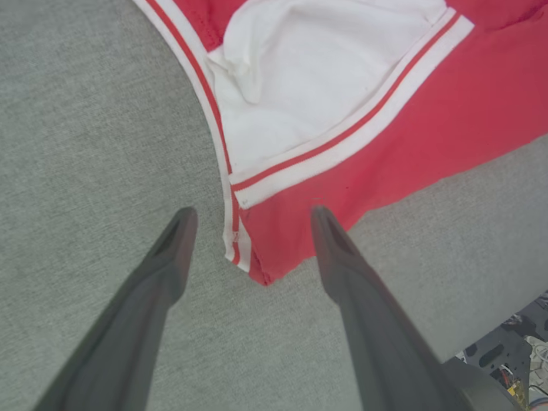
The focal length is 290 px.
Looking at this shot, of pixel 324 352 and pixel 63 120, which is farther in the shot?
pixel 324 352

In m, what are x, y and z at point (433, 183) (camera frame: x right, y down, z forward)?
(0.106, -0.015, 0.191)

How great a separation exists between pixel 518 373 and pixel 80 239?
2.487 feet

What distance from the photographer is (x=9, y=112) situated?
132mm

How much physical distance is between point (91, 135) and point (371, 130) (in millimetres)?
151

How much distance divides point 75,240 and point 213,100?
10.2 cm

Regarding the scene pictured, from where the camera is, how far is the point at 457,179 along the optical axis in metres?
0.196

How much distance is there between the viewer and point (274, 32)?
0.144 meters

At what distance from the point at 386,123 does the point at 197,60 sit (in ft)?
0.367

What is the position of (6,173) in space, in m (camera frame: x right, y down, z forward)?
(-0.132, -0.016, 0.134)

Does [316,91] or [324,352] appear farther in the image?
[324,352]

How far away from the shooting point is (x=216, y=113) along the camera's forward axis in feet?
0.499

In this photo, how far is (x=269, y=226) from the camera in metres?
0.162

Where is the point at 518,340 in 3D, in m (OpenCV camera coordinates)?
(0.464, 0.256, 0.543)

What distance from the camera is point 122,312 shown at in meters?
0.066

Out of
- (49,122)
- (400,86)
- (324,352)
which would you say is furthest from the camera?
(324,352)

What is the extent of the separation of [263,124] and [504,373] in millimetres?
682

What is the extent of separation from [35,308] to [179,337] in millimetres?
75

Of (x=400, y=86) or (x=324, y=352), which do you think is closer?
(x=400, y=86)

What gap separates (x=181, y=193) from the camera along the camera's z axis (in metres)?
0.153

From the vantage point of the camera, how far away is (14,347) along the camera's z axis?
0.143 metres

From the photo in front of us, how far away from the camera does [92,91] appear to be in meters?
0.139

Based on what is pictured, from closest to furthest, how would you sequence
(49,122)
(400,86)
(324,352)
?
1. (49,122)
2. (400,86)
3. (324,352)
